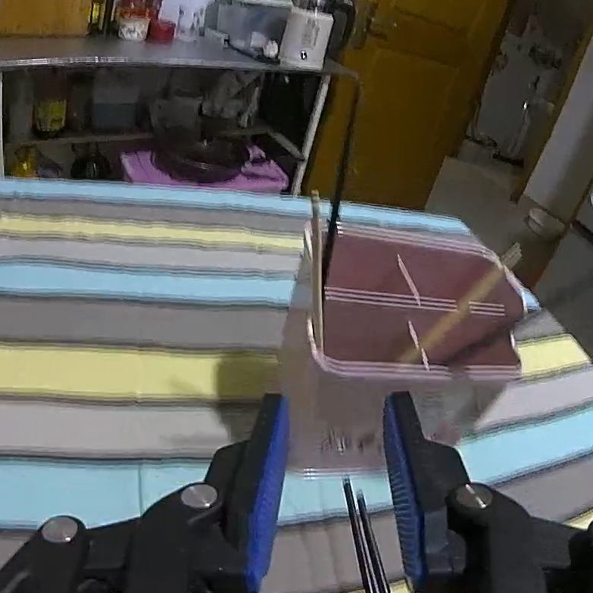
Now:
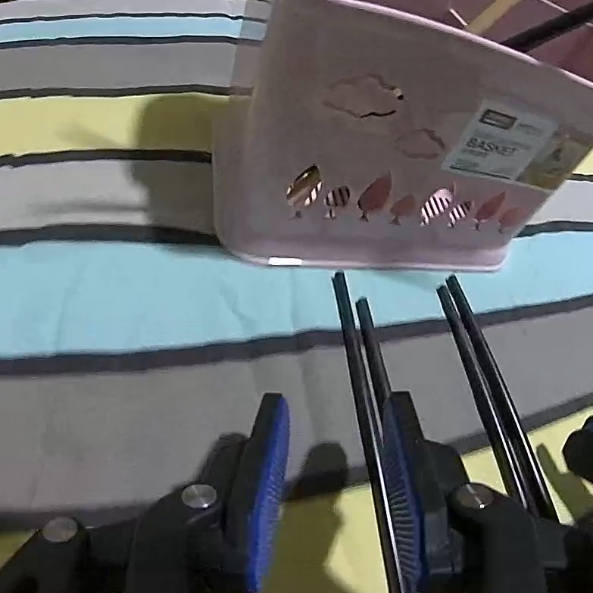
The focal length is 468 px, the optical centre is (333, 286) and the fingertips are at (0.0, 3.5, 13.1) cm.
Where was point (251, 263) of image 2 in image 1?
[295, 473]
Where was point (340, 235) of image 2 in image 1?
[347, 459]
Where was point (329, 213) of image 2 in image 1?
[341, 450]
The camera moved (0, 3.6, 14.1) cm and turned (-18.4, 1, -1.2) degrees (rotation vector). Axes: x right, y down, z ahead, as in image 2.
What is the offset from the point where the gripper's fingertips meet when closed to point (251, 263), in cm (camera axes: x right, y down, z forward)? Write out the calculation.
Match in image 1: (295, 473)
Lens distortion: too large to triangulate
Depth by eye ≈ 18.0 cm
Right of the camera = (x - centre x) × depth / focal length = (251 - 333) × 18.0 / 468 = -3.2 cm
Down from the camera = (y - centre y) × depth / focal length = (263 - 286) × 18.0 / 468 = -0.9 cm
Offset = (right, down, depth) - fingertips = (-3.2, -0.9, 18.0) - (0.0, 3.5, 13.1) = (-3.2, -4.4, 4.9) cm
Between the fingers? no
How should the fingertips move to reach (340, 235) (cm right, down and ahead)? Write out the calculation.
Match in image 1: (347, 459)
Lens distortion: too large to triangulate
Depth by eye ≈ 18.5 cm
Right of the camera = (x - centre x) × depth / focal length = (340 - 333) × 18.5 / 468 = 0.3 cm
Down from the camera = (y - centre y) × depth / focal length = (235 - 286) × 18.5 / 468 = -2.0 cm
Offset = (right, down, depth) - fingertips = (0.3, -2.0, 18.5) - (0.0, 3.5, 13.1) = (0.3, -5.5, 5.4) cm
Between the fingers? no
